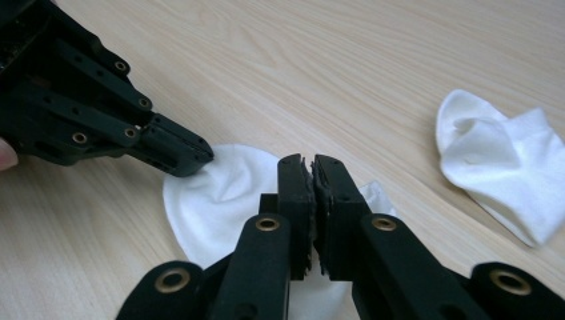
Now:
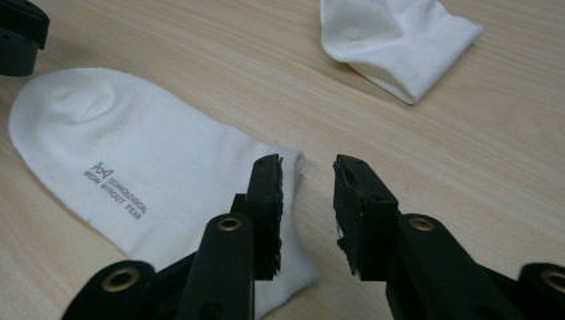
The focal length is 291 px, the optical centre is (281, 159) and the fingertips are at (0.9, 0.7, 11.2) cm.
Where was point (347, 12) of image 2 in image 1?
[475, 142]
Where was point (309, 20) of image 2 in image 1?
[416, 125]
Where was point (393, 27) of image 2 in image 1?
[513, 158]
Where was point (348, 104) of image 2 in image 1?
[462, 233]
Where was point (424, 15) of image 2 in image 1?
[543, 148]
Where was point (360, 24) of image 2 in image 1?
[482, 153]
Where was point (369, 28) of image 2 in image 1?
[490, 156]
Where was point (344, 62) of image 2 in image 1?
[461, 187]
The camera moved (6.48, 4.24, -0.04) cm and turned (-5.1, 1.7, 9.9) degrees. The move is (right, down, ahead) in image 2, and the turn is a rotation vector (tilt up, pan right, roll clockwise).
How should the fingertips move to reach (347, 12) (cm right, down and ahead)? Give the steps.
In image 1: (475, 142)
Lens distortion: small
Without the rotation = (475, 142) rotated by (5.1, -1.7, -9.9) degrees = (457, 84)
Disparity in x = 457 − 347 = 110 px
Pixels from centre = 457 − 281 = 176 px
Depth = (focal length × move right − pixels from centre × move ahead) ÷ disparity = (291 × 6.48 − 176 × (-0.04)) ÷ 110 = (1885.68 − (-7.04)) ÷ 110 = 1892.72 ÷ 110 = 17.2 cm
Right of the camera = (x − centre x) × depth ÷ focal length = (347 − 281) × 17.2 ÷ 291 = 3.9 cm
Down from the camera = (y − centre y) × depth ÷ focal length = (12 − 159) × 17.2 ÷ 291 = -8.7 cm
From the fingertips = (right, down, depth) − fingertips = (3.9, -8.7, 17.2) − (0.9, 0.7, 11.2) = (3.0, -9.4, 6.0) cm
Between the fingers? no
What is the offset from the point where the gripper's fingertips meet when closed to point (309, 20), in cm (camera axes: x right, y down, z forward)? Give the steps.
In image 1: (416, 125)
Lens distortion: small
Without the rotation = (416, 125) rotated by (5.1, -1.7, -9.9) degrees = (398, 77)
Disparity in x = 398 − 309 = 89 px
Pixels from centre = 398 − 281 = 117 px
Depth = (focal length × move right − pixels from centre × move ahead) ÷ disparity = (291 × 6.48 − 117 × (-0.04)) ÷ 89 = (1885.68 − (-4.68)) ÷ 89 = 1890.36 ÷ 89 = 21.2 cm
Right of the camera = (x − centre x) × depth ÷ focal length = (309 − 281) × 21.2 ÷ 291 = 2.0 cm
Down from the camera = (y − centre y) × depth ÷ focal length = (20 − 159) × 21.2 ÷ 291 = -10.1 cm
From the fingertips = (right, down, depth) − fingertips = (2.0, -10.1, 21.2) − (0.9, 0.7, 11.2) = (1.1, -10.8, 10.0) cm
Between the fingers? no
